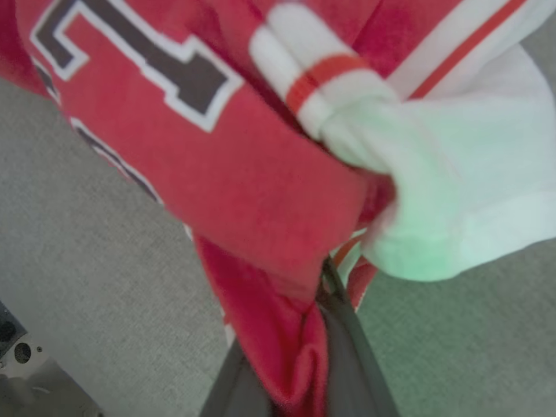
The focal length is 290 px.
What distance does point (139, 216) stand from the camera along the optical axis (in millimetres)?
134

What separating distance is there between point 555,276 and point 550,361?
0.04 meters

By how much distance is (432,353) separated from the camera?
12.0cm

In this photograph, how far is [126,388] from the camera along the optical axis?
0.472ft

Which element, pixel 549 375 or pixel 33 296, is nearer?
pixel 549 375

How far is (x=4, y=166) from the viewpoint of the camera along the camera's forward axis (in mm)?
145

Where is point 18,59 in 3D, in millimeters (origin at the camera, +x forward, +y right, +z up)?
(123, -110, 63)

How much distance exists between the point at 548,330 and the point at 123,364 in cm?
19.3

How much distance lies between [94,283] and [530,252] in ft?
0.64

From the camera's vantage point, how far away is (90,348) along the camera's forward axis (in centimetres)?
14.6

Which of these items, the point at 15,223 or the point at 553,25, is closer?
the point at 553,25

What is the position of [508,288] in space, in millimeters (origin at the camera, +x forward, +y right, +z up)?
(116, 97, -34)

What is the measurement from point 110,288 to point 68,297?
0.03 metres

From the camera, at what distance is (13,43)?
122mm

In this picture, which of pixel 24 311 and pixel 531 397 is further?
pixel 24 311

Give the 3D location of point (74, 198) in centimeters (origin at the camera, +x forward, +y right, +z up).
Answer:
(13.9, -9.5, 0.5)

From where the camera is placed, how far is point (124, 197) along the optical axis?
134 millimetres

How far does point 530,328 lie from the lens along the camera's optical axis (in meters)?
0.12

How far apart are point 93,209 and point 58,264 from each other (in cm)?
3.5

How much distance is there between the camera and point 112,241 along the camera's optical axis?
5.39 inches

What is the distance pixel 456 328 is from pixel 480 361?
0.060ft
